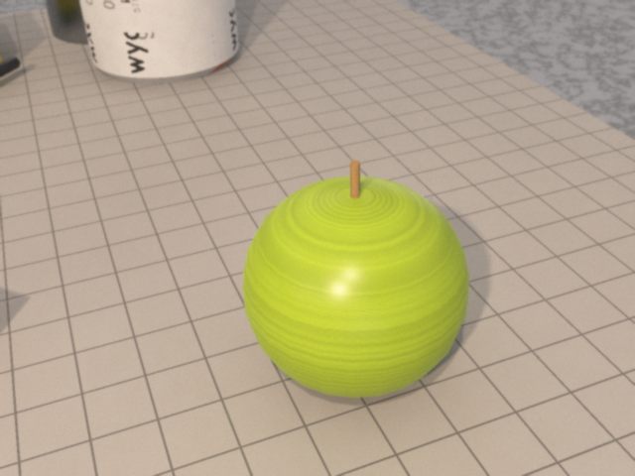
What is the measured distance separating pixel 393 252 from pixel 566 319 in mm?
89

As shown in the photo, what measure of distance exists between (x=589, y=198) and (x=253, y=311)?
0.17m

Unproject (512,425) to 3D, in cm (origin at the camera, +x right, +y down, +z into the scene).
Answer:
(5.5, 5.3, 20.3)

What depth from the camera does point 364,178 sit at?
0.20 meters

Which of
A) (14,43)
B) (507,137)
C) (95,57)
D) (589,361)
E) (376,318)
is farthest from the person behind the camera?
(14,43)

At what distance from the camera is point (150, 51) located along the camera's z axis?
397 millimetres

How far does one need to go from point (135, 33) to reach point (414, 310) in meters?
0.28

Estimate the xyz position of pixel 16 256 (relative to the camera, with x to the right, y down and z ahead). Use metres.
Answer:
(-0.115, 0.007, 0.277)

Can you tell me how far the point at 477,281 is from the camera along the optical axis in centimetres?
25.7

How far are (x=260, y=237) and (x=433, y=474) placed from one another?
78mm

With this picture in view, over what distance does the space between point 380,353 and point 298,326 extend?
22mm

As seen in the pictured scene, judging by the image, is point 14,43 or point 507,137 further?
point 14,43

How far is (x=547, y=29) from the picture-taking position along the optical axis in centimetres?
278.6

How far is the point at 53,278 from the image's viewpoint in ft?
0.87

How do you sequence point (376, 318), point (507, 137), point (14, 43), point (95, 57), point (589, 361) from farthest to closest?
point (14, 43) > point (95, 57) > point (507, 137) > point (589, 361) > point (376, 318)

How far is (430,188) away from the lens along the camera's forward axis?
1.017 feet

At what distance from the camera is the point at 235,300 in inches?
9.90

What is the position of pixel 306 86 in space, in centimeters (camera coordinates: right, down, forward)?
(-0.6, -8.5, 40.5)

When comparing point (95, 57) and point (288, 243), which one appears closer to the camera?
point (288, 243)

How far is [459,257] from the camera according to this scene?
0.20m

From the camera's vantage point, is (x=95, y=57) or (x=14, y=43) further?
(x=14, y=43)

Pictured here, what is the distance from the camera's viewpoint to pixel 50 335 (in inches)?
9.42

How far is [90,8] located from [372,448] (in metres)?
0.30
